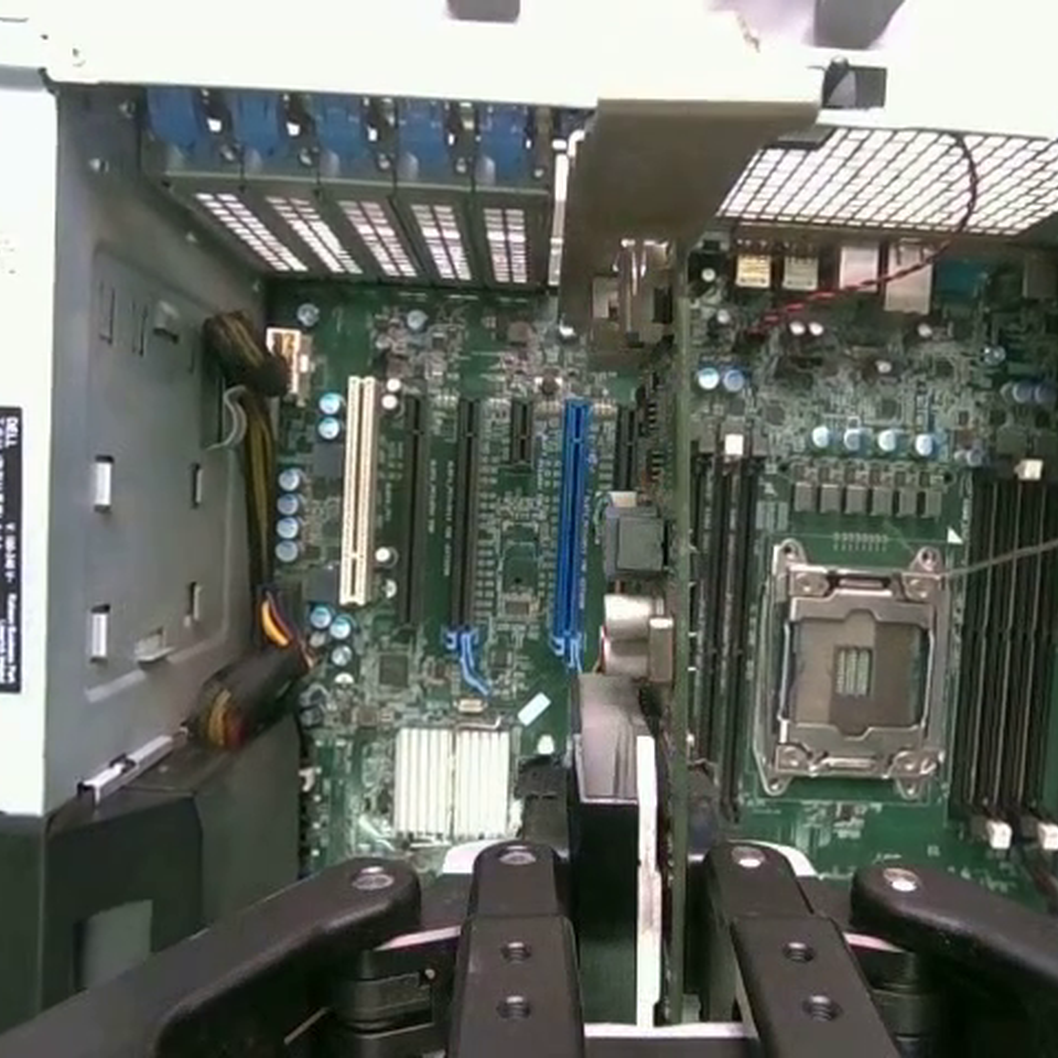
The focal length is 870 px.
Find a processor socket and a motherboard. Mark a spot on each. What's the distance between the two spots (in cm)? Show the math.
Processor socket: pixel (854, 638), depth ~ 34.6 cm
Motherboard: pixel (481, 527), depth ~ 34.2 cm
Offset across the image ~ 15.5 cm
Depth offset = 34.6 - 34.2 = 0.4 cm
Straight-line distance = sqrt(offset across the image**2 + depth offset**2) = sqrt(15.5**2 + 0.4**2) = 15.5 cm
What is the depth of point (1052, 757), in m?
0.35
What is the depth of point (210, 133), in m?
0.22
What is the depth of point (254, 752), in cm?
27.9
